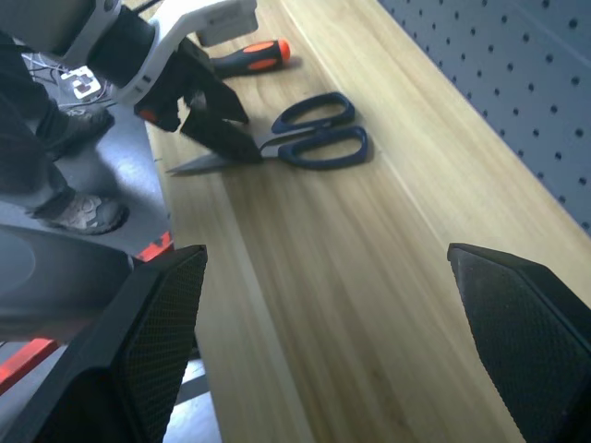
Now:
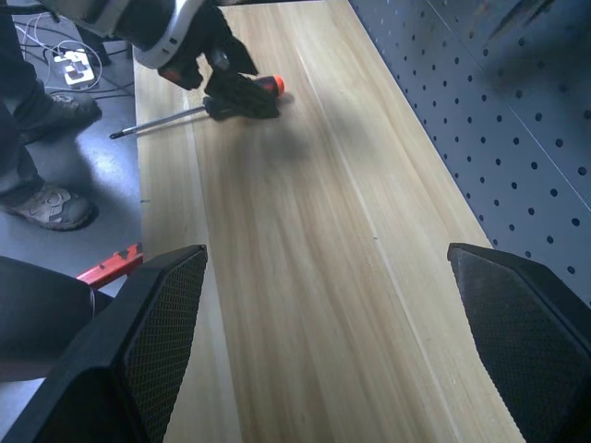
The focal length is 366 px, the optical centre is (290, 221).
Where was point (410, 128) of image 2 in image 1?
[400, 48]
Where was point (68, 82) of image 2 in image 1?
[78, 96]
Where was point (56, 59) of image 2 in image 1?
[63, 77]
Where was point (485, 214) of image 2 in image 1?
[485, 110]
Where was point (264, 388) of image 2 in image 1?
[292, 299]
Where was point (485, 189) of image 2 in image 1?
[480, 84]
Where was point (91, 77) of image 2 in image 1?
[98, 87]
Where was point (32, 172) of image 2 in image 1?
[63, 183]
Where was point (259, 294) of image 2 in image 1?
[275, 221]
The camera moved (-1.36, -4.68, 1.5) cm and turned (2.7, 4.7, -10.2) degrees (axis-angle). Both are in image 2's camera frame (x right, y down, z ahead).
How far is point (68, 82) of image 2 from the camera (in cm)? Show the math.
Same point in image 1: (78, 96)
Lens distortion: small
Corrected for the turn = (78, 96) rotated by (-2.7, -4.7, 10.2) degrees = (66, 70)
Shift in y = 70 - 82 = -12 px
Pixels from centre = 70 - 221 = -151 px
Depth = (focal length * move down - pixels from centre * move ahead) / shift = (366 * (-4.68) - (-151) * 1.5) / (-12) = (-1712.88 - (-226.5)) / (-12) = -1486.38 / (-12) = 123.9 cm
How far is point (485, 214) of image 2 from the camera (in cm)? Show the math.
Same point in image 1: (485, 110)
Lens distortion: small
Corrected for the turn = (485, 110) rotated by (-2.7, -4.7, 10.2) degrees = (460, 164)
Shift in y = 164 - 214 = -50 px
Pixels from centre = 164 - 221 = -57 px
Depth = (focal length * move down - pixels from centre * move ahead) / shift = (366 * (-4.68) - (-57) * 1.5) / (-50) = (-1712.88 - (-85.5)) / (-50) = -1627.38 / (-50) = 32.5 cm
